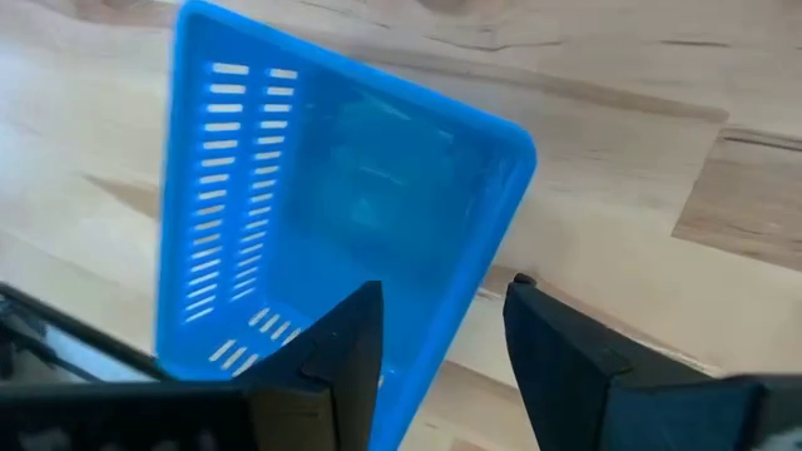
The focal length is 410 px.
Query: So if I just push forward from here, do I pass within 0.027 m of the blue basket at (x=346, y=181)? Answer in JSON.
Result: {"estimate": false}
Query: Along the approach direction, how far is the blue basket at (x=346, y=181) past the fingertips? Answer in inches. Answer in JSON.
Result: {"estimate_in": 3.2}
